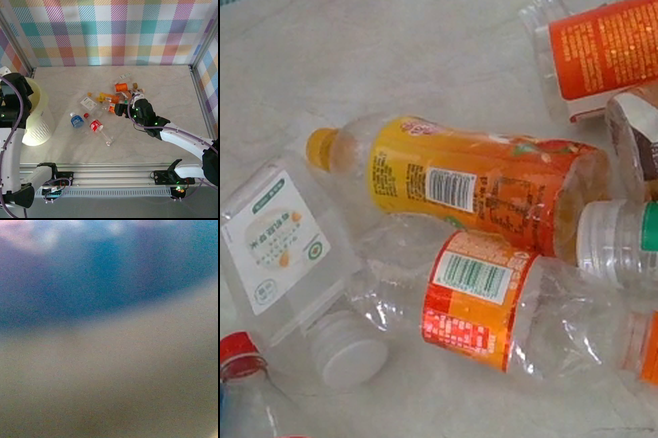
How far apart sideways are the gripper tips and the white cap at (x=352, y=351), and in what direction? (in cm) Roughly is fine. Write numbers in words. left four centimetres
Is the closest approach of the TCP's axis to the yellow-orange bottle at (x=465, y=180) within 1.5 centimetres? no
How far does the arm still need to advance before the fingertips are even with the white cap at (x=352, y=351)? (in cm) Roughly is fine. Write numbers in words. fifteen centimetres
